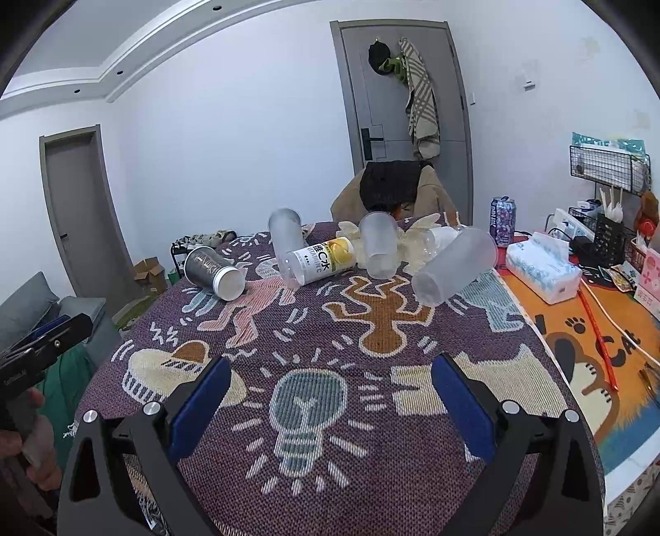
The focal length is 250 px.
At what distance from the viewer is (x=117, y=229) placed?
197.5 cm

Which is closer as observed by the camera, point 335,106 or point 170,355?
point 170,355

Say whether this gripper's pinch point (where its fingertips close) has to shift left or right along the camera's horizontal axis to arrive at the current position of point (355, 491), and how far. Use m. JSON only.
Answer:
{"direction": "right", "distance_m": 0.019}

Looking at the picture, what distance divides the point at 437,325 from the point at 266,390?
22.5 centimetres

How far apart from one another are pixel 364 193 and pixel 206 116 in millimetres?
1576

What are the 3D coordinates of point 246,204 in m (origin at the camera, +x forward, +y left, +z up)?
(1.913, 0.677, 0.633)

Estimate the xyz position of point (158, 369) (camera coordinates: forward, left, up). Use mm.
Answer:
(288, 247, -126)

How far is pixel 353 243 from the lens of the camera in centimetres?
60.9

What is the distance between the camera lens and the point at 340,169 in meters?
1.713

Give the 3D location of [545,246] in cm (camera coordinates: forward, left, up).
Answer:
(31.4, -37.1, 6.2)

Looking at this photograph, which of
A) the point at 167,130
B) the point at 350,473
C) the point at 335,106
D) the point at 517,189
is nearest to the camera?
the point at 350,473

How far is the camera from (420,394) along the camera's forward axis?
22.2 centimetres

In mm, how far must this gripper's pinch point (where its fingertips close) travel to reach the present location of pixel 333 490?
130

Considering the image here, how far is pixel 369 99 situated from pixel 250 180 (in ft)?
3.593

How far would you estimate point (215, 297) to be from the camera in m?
0.464

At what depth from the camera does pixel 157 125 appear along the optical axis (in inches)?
62.06

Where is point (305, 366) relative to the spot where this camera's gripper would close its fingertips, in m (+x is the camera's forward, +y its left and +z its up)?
(0.149, 0.029, -0.060)

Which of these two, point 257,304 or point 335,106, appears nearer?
point 257,304

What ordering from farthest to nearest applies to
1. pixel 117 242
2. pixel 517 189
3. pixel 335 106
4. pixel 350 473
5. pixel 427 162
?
pixel 117 242
pixel 335 106
pixel 517 189
pixel 427 162
pixel 350 473

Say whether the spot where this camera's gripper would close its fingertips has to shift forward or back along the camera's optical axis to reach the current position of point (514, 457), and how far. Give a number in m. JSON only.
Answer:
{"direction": "back", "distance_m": 0.087}

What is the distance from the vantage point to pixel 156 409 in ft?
0.209

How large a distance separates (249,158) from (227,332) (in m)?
1.782

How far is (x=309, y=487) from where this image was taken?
154mm

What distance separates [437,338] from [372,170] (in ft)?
3.246

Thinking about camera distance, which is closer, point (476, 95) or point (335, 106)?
point (476, 95)

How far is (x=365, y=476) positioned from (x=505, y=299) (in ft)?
1.027

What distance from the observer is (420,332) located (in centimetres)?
30.2
